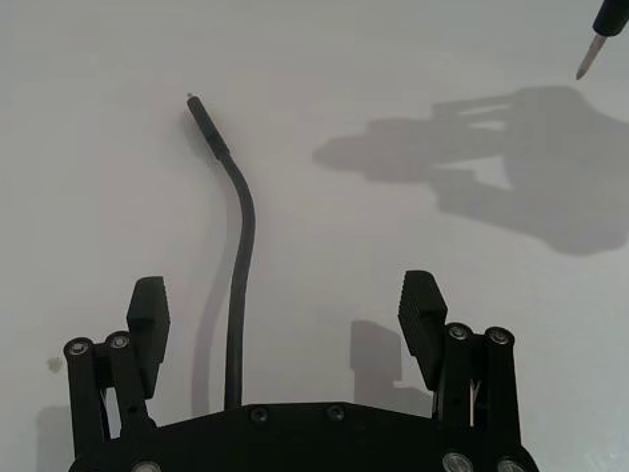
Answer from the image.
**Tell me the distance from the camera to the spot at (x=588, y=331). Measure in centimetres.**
Around 19.0 cm.

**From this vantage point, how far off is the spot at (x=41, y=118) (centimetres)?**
Somewhere near 25.9 cm.

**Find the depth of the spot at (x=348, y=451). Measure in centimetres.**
Roughly 10.6 cm.

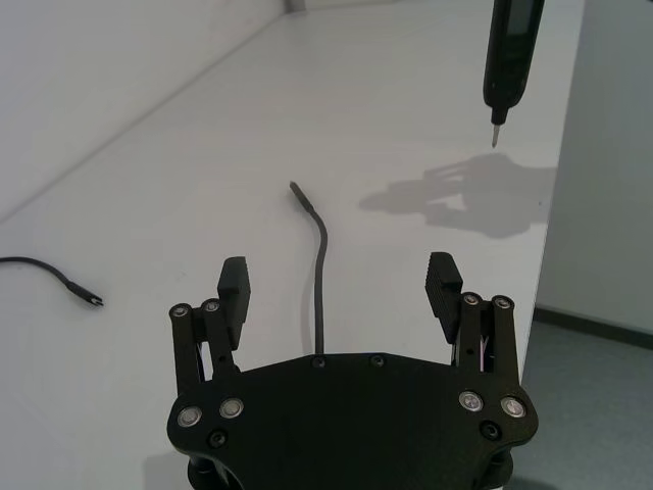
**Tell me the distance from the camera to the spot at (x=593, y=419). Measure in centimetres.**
Around 83.2 cm.

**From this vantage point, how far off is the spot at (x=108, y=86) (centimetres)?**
Somewhere near 52.0 cm.

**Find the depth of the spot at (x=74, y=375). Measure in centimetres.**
Roughly 26.8 cm.

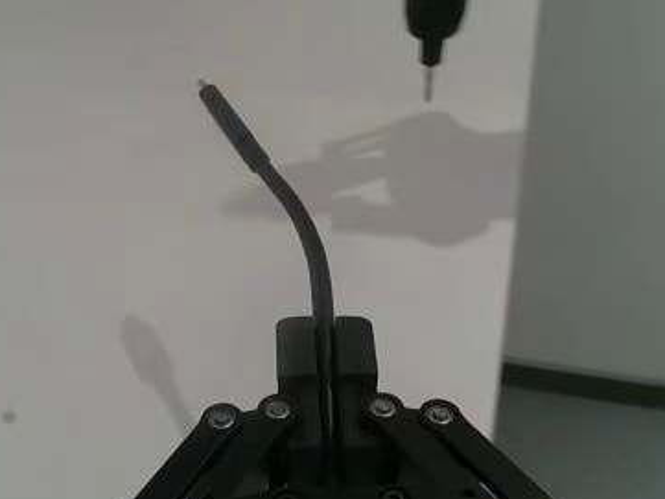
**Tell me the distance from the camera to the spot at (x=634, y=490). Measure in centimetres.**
Around 99.1 cm.

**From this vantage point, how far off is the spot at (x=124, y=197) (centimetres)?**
Somewhere near 37.4 cm.

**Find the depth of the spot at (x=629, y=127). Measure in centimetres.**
Roughly 83.5 cm.

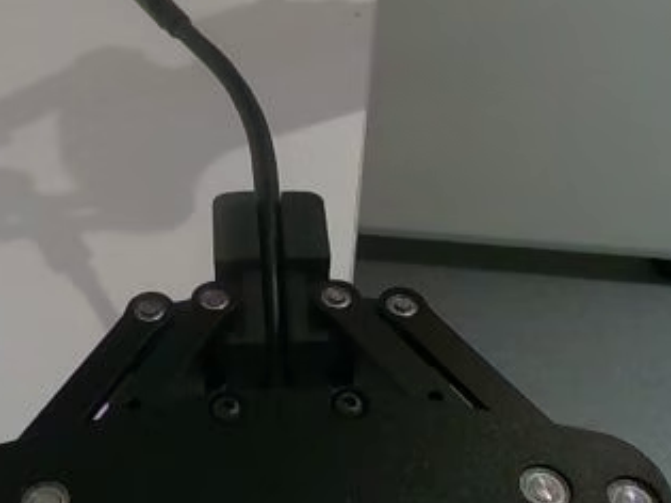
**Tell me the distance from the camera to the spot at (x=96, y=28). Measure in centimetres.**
Around 36.3 cm.

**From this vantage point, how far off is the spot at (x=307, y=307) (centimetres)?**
Somewhere near 15.6 cm.

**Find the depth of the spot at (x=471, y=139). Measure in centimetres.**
Roughly 101.0 cm.

